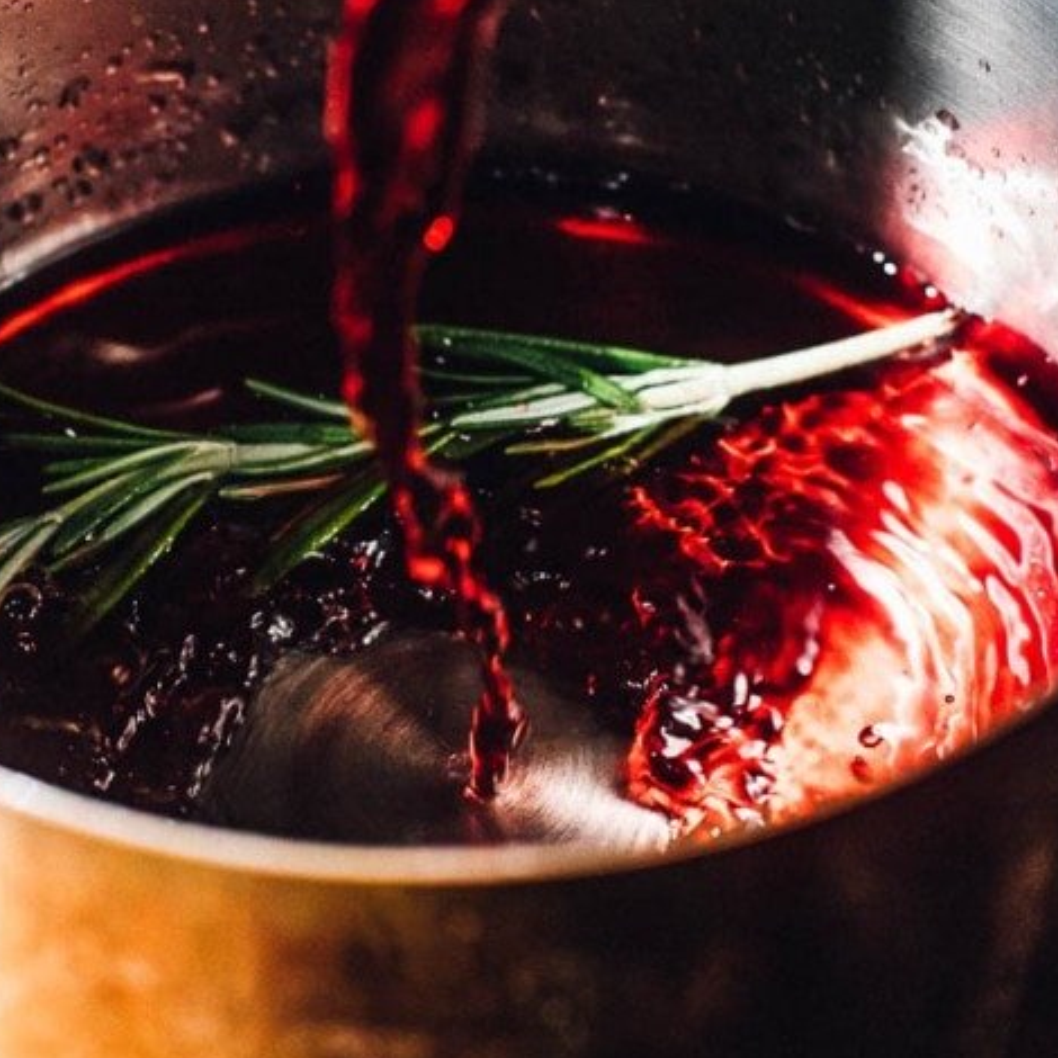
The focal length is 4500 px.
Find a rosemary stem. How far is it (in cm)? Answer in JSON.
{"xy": [838, 354], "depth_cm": 52.8}
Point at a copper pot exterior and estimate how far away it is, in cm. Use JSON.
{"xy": [235, 971], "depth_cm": 36.8}
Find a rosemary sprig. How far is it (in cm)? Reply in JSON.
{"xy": [298, 460], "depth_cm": 50.3}
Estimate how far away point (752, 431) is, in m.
0.52
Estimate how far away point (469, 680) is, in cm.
48.1
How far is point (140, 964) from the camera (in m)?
0.37
